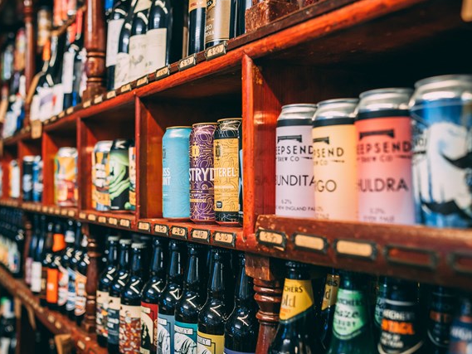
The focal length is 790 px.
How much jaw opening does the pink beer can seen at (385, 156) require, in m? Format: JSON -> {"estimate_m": 0.06}
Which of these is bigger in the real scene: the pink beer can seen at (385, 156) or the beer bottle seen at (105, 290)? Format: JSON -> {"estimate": "beer bottle"}
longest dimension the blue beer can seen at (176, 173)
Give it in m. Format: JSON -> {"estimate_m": 0.15}
